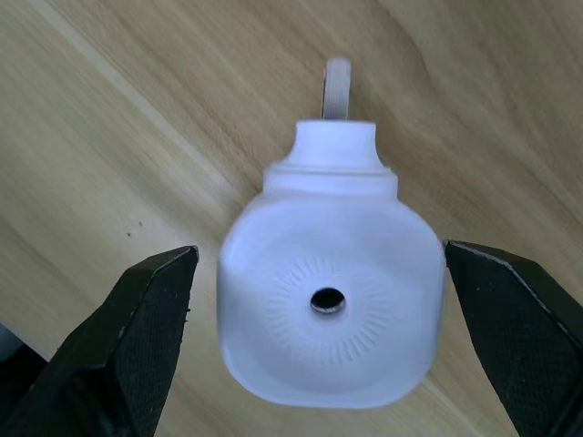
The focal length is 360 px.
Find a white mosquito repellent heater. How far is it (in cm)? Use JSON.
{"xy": [328, 301], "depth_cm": 8.8}
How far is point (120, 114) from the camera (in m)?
0.12
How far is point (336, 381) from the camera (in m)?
0.09
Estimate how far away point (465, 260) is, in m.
0.09
